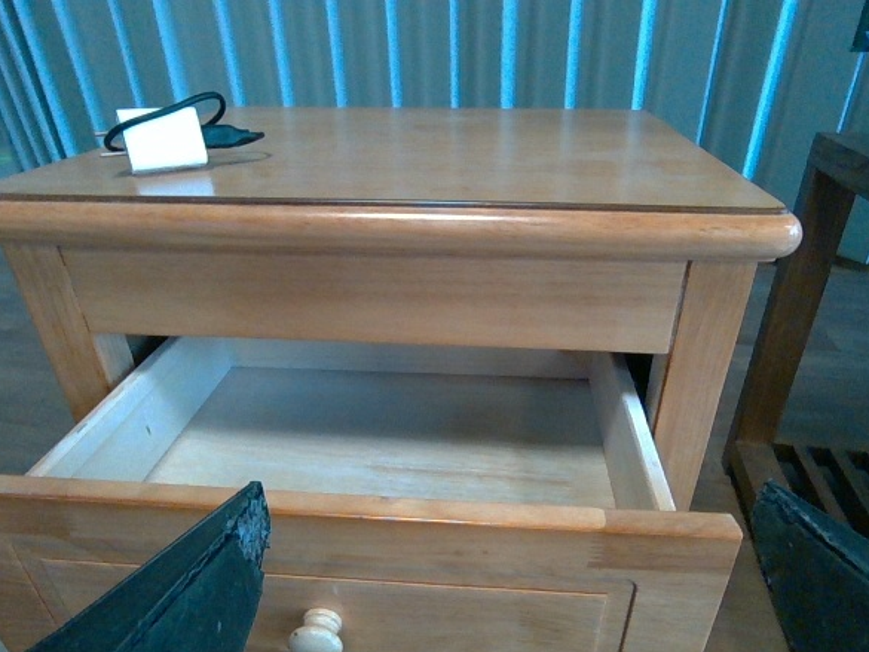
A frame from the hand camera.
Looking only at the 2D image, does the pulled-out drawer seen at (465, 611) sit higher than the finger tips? no
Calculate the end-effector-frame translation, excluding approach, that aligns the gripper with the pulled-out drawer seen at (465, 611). left 0.1 cm / down 17.1 cm
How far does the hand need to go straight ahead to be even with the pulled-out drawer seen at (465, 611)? about 10.7 cm
